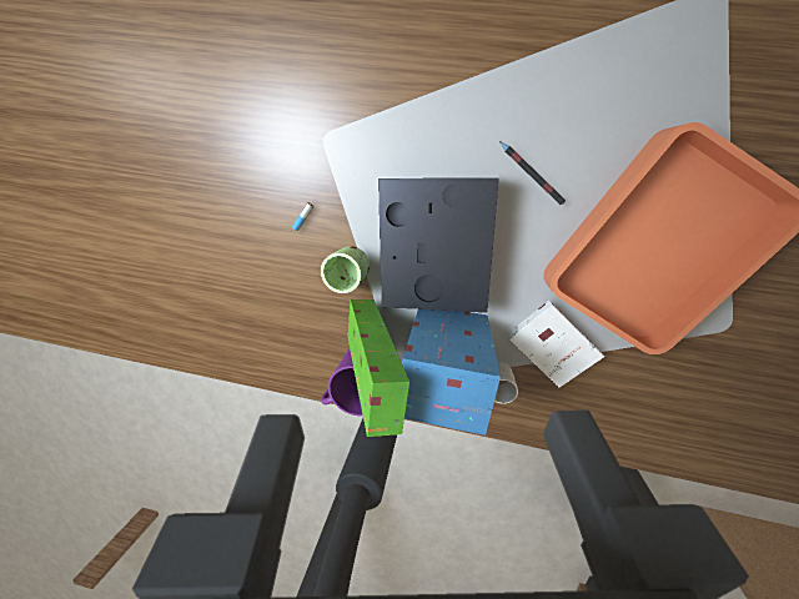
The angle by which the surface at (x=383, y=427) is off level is 23 degrees.
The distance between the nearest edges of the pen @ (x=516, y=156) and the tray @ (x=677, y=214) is 0.036 metres.
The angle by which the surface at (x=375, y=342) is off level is 90 degrees.
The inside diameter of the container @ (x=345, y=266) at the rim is 0.048 metres.
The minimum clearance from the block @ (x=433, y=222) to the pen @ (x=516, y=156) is 0.029 metres.
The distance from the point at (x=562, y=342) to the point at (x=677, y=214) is 0.206 metres.
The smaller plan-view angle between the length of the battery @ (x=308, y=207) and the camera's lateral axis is 52 degrees.
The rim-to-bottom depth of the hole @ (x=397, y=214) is 0.013 metres.
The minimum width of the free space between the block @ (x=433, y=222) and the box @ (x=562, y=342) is 0.061 metres.
